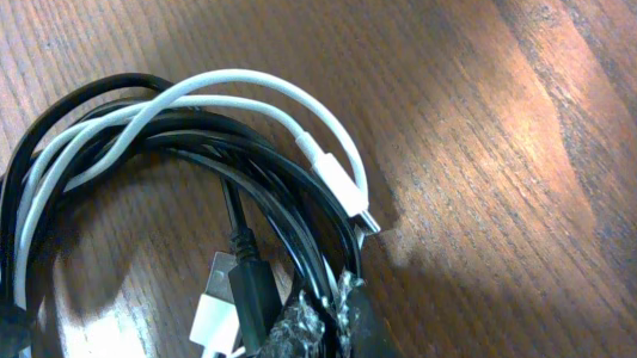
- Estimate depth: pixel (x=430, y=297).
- About 101 mm.
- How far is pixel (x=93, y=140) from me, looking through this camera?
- About 114 mm.
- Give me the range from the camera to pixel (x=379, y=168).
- About 109 mm.
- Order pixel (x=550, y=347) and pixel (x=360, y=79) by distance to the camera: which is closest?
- Pixel (x=550, y=347).
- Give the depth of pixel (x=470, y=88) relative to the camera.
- About 107 mm.
